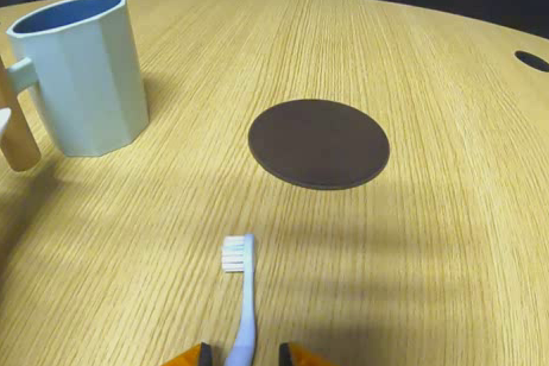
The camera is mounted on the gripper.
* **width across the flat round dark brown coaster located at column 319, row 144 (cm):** 9
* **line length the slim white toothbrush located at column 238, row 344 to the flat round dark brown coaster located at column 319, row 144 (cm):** 14
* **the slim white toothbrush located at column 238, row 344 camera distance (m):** 0.14
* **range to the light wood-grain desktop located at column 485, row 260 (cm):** 16
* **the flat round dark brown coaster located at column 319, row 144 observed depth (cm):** 22
